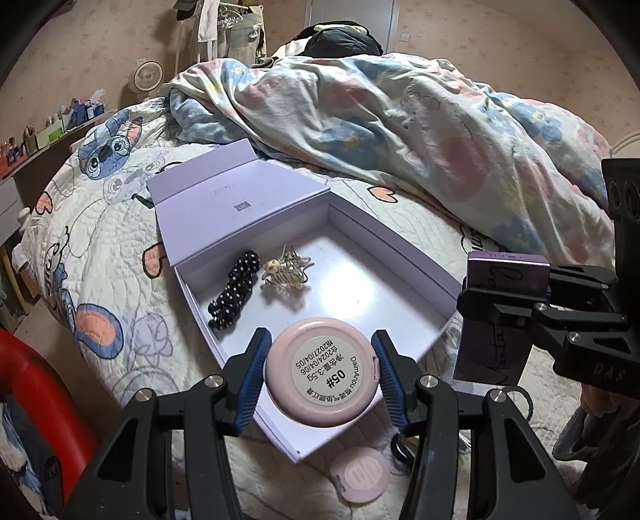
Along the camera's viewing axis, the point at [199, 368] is 205 mm out.
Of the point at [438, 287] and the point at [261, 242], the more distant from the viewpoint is the point at [261, 242].
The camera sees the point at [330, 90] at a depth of 430 mm.
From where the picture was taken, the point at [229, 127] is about 524 mm away.
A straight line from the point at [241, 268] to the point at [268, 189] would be 129 mm long.
